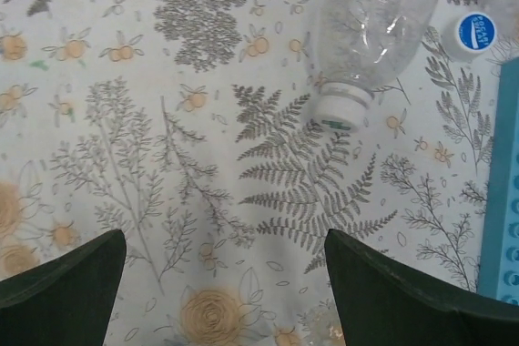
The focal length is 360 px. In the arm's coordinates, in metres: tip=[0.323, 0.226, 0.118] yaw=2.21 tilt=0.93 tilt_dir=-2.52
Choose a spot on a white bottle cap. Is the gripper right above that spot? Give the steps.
White bottle cap: pixel (469, 36)
Where the gripper would land: (222, 226)
Error right in the image: about 0.166 m
Error up in the image: about 0.130 m
Image right, in the arm's axes = (cos(yaw), sin(yaw)) = (cos(2.21), sin(2.21)) = (-0.597, 0.803)
Image up, in the arm's axes = (-sin(yaw), cos(yaw)) = (-0.803, -0.597)
Move = error right * image right + error up * image up = 0.166 * (-0.597, 0.803) + 0.130 * (-0.803, -0.597) = (-0.203, 0.056) m
New position = tip + move = (0.323, 0.226) + (-0.203, 0.056) = (0.120, 0.282) m
Distance to move = sqrt((-0.203)^2 + 0.056^2) = 0.211 m
Lined up (within 0.02 m)? 0.211 >= 0.02, so no
